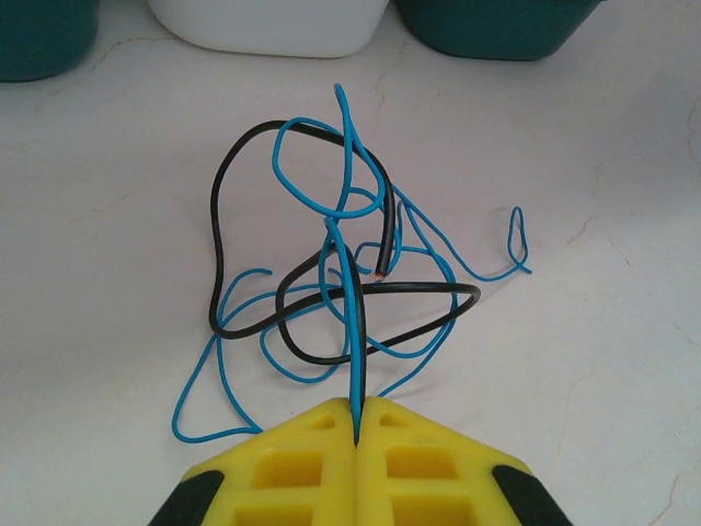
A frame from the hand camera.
Distance of the spot at (276, 342) from camera < 50 cm?
Yes
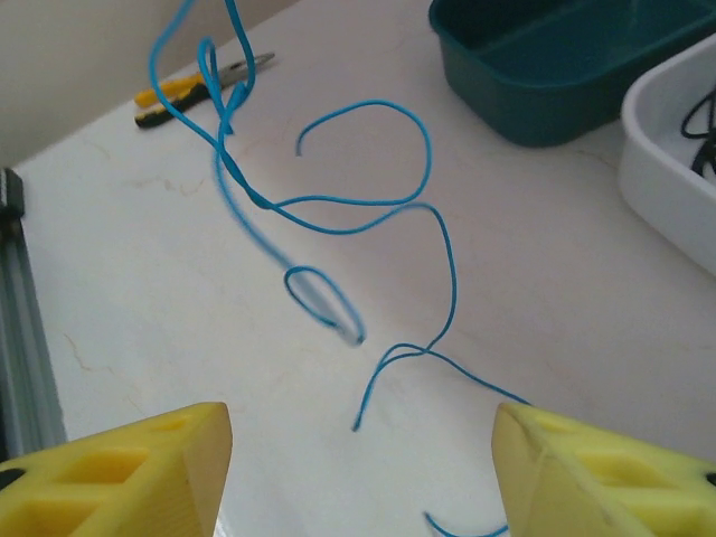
Distance of the spot at (276, 87) from camera < 60 cm?
Yes
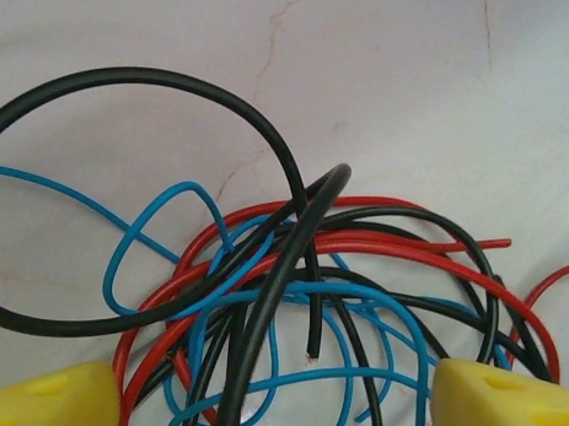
Distance of the spot at (62, 154) from camera < 16 cm?
Yes
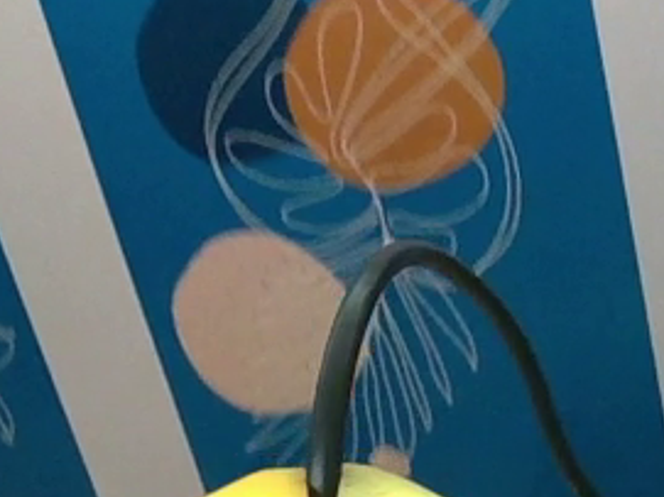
Distance of the spot at (140, 366) from camera < 60 cm?
No
